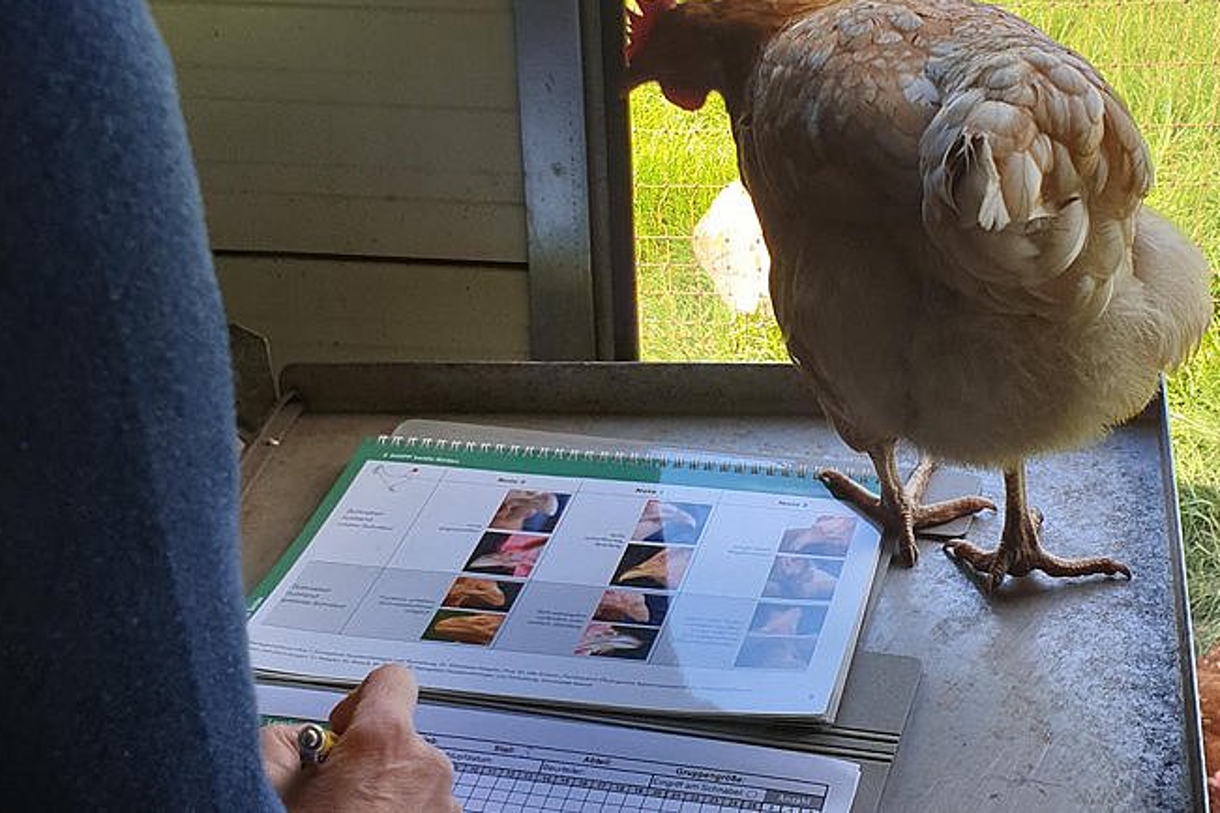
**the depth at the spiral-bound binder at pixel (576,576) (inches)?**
Somewhere near 48.0 inches.

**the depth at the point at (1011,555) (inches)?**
Somewhere near 47.9 inches.

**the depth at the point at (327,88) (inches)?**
Somewhere near 61.0 inches.

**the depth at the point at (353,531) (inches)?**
Somewhere near 49.8 inches.

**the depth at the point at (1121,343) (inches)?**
Somewhere near 45.3 inches.

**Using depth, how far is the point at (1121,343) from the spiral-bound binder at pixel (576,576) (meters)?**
Looks like 0.288 meters.

